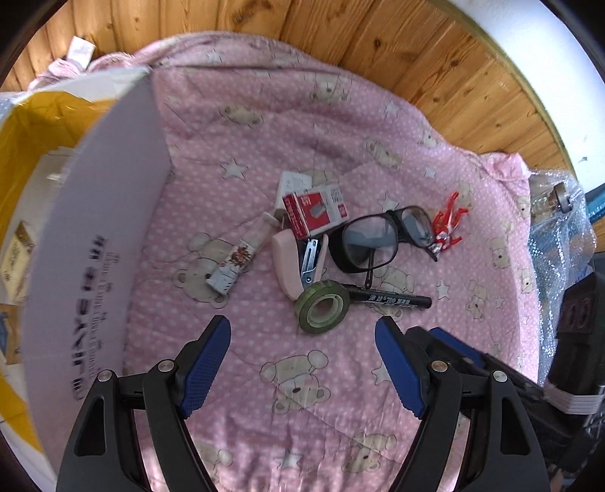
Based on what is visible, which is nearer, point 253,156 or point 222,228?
point 222,228

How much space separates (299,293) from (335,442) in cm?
15.8

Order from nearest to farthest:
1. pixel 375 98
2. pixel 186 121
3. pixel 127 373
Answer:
1. pixel 127 373
2. pixel 186 121
3. pixel 375 98

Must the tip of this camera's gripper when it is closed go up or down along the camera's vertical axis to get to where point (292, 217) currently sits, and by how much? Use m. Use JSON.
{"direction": "up", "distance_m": 0.066}

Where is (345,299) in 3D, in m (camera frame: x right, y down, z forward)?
(0.037, 0.036, 0.192)

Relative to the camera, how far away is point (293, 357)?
0.19 meters

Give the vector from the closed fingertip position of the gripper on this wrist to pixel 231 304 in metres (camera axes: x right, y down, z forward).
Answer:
(-0.059, 0.006, 0.054)

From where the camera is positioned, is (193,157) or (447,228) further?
(447,228)

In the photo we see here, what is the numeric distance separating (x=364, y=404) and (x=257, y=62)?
419mm

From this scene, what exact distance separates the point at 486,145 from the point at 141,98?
546 millimetres

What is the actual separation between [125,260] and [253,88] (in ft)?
0.79

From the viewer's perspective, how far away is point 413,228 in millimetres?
238

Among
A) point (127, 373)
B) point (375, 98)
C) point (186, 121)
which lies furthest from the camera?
point (375, 98)

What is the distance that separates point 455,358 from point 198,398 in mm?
134

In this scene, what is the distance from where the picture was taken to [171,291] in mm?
173

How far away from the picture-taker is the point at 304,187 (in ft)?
0.69

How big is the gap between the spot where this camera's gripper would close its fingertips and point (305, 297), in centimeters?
4.8

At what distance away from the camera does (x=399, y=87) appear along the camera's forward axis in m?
0.27

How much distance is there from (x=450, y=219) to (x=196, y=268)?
31.2 centimetres

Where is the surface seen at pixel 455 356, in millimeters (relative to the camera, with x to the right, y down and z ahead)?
(91, 59, 106)

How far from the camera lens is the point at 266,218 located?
208mm

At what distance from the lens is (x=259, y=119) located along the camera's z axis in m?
0.22

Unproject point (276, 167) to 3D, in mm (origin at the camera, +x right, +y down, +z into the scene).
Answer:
(-27, -92, 229)

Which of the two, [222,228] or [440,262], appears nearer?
[222,228]

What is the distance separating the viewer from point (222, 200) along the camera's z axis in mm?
205

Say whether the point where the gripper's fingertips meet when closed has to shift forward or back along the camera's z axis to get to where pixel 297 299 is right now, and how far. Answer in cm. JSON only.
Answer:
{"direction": "forward", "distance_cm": 5.4}

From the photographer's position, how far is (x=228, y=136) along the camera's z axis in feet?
0.72
